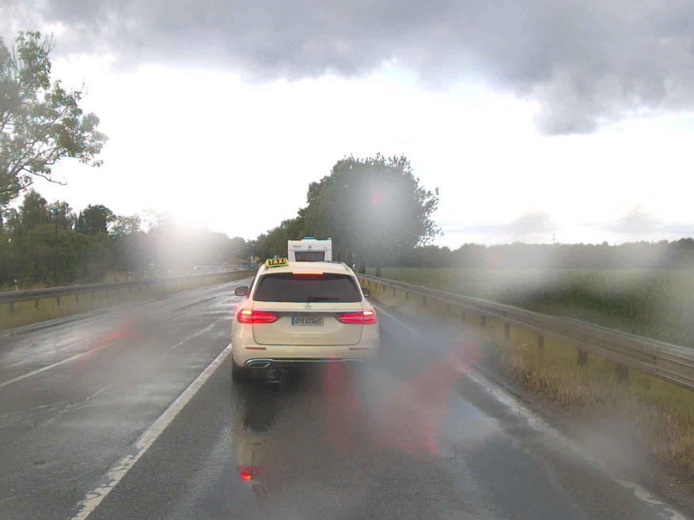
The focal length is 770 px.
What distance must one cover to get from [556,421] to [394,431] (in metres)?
1.67

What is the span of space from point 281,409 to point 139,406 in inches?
59.3

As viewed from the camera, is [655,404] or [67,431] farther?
[655,404]

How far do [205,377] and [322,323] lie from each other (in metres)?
2.17

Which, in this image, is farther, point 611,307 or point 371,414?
point 611,307

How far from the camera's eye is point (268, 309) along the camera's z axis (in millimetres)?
8634

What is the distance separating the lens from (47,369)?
1092 centimetres

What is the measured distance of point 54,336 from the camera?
15.8 metres

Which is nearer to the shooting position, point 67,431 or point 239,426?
point 67,431

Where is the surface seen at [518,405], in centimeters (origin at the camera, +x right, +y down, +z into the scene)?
(183, 147, 818)

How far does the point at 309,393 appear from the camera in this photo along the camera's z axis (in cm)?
862

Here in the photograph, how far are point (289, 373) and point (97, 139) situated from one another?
26.1 meters

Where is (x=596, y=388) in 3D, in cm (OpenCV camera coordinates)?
(269, 133, 828)

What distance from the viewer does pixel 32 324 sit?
20.1 m

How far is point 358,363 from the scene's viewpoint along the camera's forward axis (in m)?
8.67

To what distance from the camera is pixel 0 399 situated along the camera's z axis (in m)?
8.46

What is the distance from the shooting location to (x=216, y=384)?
924 cm

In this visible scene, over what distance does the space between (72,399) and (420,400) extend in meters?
3.81

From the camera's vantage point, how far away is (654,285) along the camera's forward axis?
89.9 feet

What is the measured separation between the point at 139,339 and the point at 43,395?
6.57 metres

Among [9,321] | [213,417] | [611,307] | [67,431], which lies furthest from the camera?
[611,307]

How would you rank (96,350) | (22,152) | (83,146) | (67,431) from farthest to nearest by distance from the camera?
1. (83,146)
2. (22,152)
3. (96,350)
4. (67,431)

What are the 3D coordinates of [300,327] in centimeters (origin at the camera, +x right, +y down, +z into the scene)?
(-54, 74, 880)
